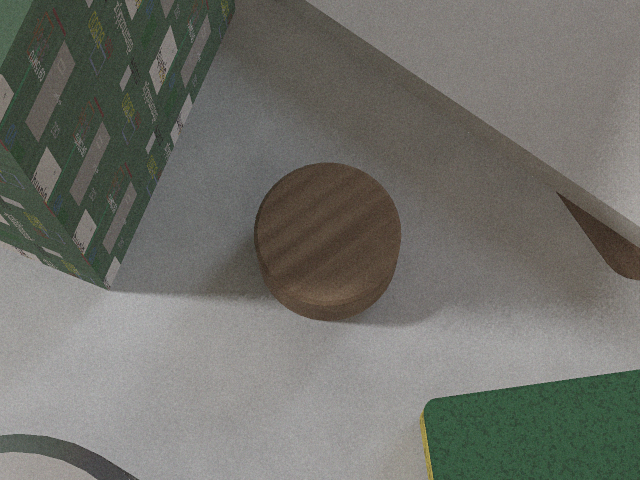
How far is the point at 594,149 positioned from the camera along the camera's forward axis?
16.44 inches

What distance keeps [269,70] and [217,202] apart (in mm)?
43

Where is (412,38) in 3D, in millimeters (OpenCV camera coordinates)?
(27, -58, 426)

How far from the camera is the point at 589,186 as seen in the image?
1.362 feet

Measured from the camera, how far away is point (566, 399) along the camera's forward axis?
1.291ft

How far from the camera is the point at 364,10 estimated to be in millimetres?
428

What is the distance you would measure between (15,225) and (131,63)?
0.056m

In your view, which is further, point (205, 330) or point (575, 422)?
point (205, 330)

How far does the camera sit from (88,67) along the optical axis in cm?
32.2

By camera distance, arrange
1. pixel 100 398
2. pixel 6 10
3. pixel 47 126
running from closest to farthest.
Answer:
pixel 6 10 < pixel 47 126 < pixel 100 398

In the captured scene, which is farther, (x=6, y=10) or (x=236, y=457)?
(x=236, y=457)

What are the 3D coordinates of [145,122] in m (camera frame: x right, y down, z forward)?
(-0.046, -0.031, 0.390)

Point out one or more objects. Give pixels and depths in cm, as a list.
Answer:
- cylinder (327,241): 40.4 cm

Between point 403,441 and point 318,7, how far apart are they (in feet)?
0.414

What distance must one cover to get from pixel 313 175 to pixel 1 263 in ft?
0.313

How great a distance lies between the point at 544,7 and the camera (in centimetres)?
42.8

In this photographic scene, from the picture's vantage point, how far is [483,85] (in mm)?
422

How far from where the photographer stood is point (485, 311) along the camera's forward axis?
0.424m
